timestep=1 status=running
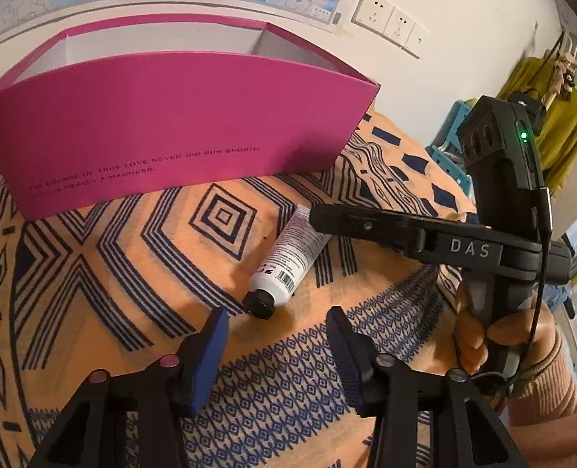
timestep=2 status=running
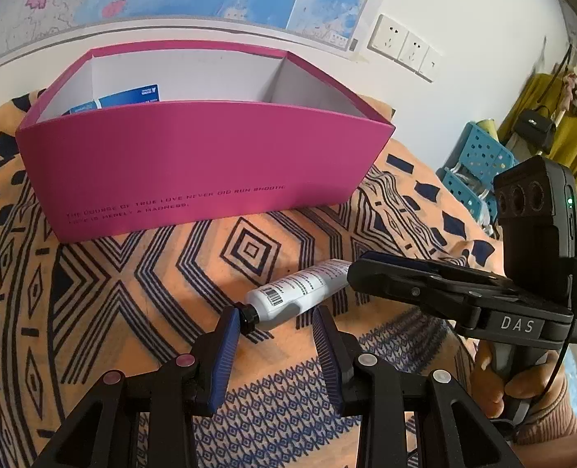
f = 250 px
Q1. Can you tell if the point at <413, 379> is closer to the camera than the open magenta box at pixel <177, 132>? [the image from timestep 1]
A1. Yes

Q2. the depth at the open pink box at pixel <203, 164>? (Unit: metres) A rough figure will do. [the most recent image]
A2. Somewhere near 0.16 m.

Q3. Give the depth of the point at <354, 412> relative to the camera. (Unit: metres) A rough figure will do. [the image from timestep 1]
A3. The depth is 0.11 m.

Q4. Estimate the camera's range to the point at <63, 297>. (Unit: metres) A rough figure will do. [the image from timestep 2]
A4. Roughly 0.12 m from the viewpoint.

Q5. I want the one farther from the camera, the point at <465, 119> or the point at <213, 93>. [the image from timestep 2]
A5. That would be the point at <465, 119>.

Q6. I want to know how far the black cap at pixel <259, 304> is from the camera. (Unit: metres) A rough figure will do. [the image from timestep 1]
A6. Maybe 0.13 m.

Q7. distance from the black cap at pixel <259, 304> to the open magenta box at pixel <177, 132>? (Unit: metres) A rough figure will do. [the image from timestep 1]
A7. roughly 0.12 m

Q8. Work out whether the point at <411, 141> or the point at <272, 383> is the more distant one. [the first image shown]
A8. That would be the point at <411, 141>.

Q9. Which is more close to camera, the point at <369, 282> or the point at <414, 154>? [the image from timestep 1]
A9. The point at <369, 282> is closest.

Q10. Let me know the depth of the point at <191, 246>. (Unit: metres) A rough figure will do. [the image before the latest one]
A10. The depth is 0.15 m.

